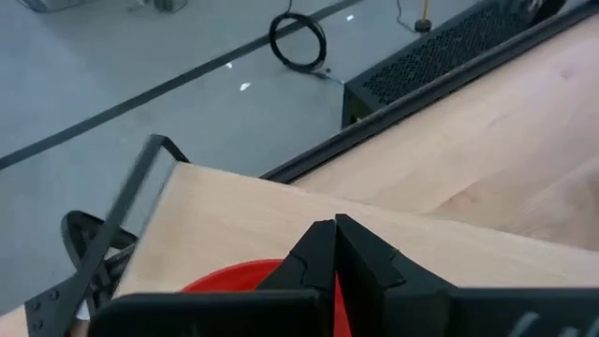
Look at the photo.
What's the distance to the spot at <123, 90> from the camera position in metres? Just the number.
1.58
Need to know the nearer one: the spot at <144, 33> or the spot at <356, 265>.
spot at <356, 265>
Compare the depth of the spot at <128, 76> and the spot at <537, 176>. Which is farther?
spot at <128, 76>
